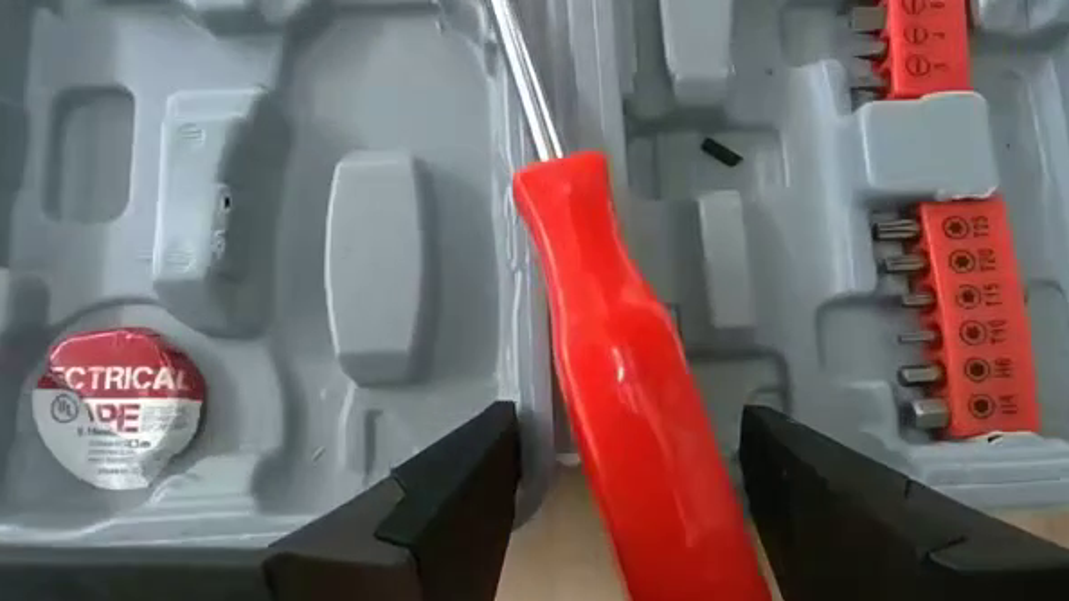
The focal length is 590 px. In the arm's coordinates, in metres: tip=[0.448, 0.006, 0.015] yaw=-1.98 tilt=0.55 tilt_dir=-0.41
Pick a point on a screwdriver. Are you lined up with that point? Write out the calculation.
Screwdriver: at (645, 434)
Spot straight below the gripper: (629, 430)
Error right in the picture ≈ -0.001 m
Error up in the picture ≈ -0.001 m
Picture right, in the arm's axes = (cos(yaw), sin(yaw)) = (cos(-1.98), sin(-1.98)) = (-0.398, -0.917)
Picture up, in the arm's axes = (-sin(yaw), cos(yaw)) = (0.917, -0.398)
Move = error right × picture right + error up × picture up = -0.001 × (-0.398, -0.917) + (-0.001) × (0.917, -0.398) = (-0.001, 0.001) m
Goal = tip + move = (0.448, 0.006) + (-0.001, 0.001) = (0.447, 0.007) m
Length of the move = √((-0.001)² + 0.001²) = 0.001 m
Lined up (within 0.02 m)? 0.001 < 0.02, so yes
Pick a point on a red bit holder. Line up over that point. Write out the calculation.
Red bit holder: at (985, 353)
Spot straight below the gripper: (629, 430)
Error right in the picture ≈ 0.073 m
Error up in the picture ≈ 0.014 m
Picture right, in the arm's axes = (cos(yaw), sin(yaw)) = (cos(-1.98), sin(-1.98)) = (-0.398, -0.917)
Picture up, in the arm's axes = (-sin(yaw), cos(yaw)) = (0.917, -0.398)
Move = error right × picture right + error up × picture up = 0.073 × (-0.398, -0.917) + 0.014 × (0.917, -0.398) = (-0.016, -0.073) m
Goal = tip + move = (0.448, 0.006) + (-0.016, -0.073) = (0.432, -0.067) m
Length of the move = √((-0.016)² + (-0.073)²) = 0.075 m
Already lined up (within 0.02 m)? 0.075 ≥ 0.02, so no
